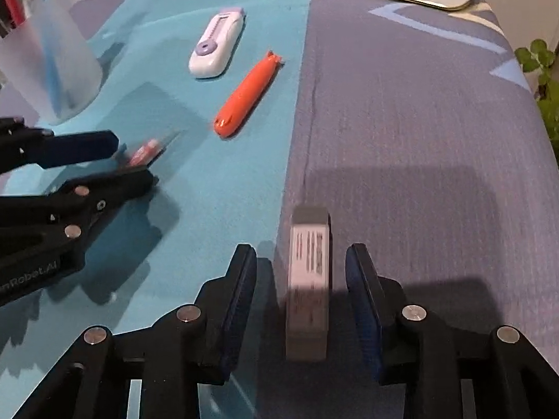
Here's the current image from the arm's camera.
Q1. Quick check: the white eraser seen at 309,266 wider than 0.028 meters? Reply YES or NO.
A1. NO.

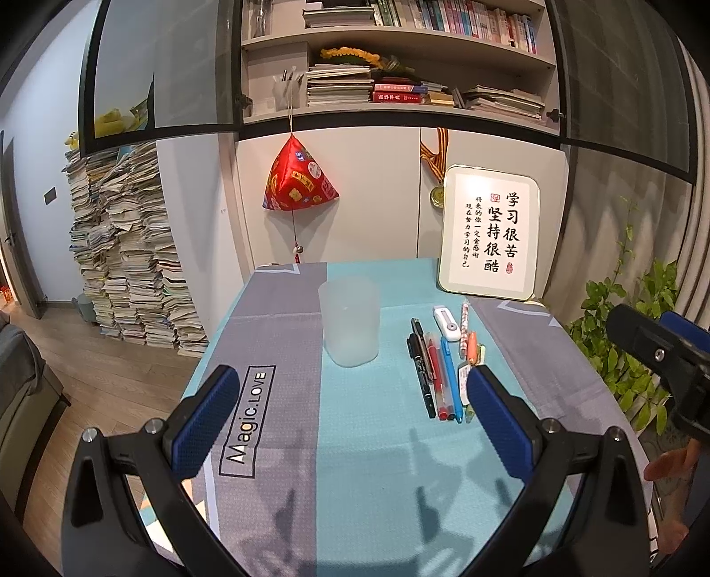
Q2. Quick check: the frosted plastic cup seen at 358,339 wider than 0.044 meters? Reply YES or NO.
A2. YES.

